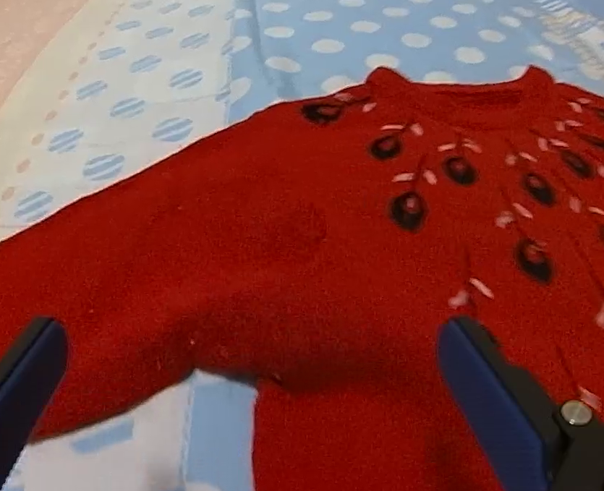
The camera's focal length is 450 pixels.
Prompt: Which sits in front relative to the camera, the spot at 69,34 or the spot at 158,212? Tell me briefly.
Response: The spot at 158,212, by the look of it.

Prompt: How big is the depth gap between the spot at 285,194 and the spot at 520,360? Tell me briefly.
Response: by 7.0 cm

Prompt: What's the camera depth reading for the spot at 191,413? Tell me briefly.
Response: Close to 17.2 cm.

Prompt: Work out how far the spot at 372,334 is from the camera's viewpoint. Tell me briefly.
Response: Somewhere near 17.3 cm.

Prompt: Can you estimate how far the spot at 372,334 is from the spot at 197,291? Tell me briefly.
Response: Straight line: 7.9 cm.

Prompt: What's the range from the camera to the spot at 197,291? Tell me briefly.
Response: Somewhere near 19.4 cm.

